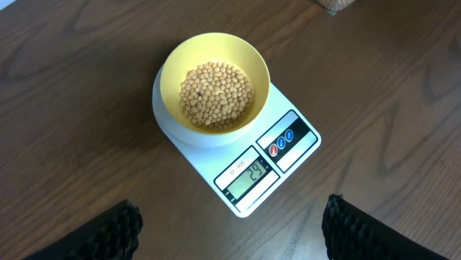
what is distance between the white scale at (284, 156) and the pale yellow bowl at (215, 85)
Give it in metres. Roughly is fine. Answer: 0.13
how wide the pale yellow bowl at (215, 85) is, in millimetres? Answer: 117
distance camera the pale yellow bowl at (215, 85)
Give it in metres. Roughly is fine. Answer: 0.29
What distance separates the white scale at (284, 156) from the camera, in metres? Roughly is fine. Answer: 0.30
